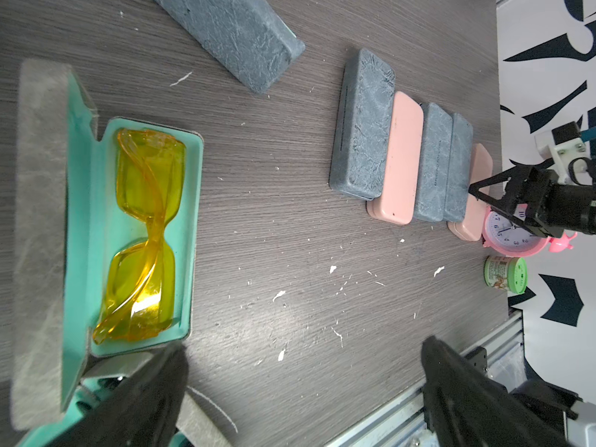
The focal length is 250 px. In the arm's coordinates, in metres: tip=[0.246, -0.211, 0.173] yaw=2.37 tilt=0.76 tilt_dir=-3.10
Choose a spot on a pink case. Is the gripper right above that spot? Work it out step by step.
Pink case: at (392, 207)
Where the gripper would land: (206, 284)
Offset right in the picture ≈ 0.221 m
Offset up in the picture ≈ 0.073 m
Picture right, in the arm's axes = (cos(yaw), sin(yaw)) = (cos(2.37), sin(2.37)) = (-0.717, 0.697)
Picture up, in the arm's axes = (-sin(yaw), cos(yaw)) = (-0.697, -0.717)
Move = offset right × picture right + offset up × picture up = 0.221 × (-0.717, 0.697) + 0.073 × (-0.697, -0.717) = (-0.209, 0.102) m
Goal = tip + move = (0.246, -0.211) + (-0.209, 0.102) = (0.037, -0.109) m
Length of the move = √((-0.209)² + 0.102²) = 0.233 m
Lined up (within 0.02 m)? 0.233 ≥ 0.02, so no
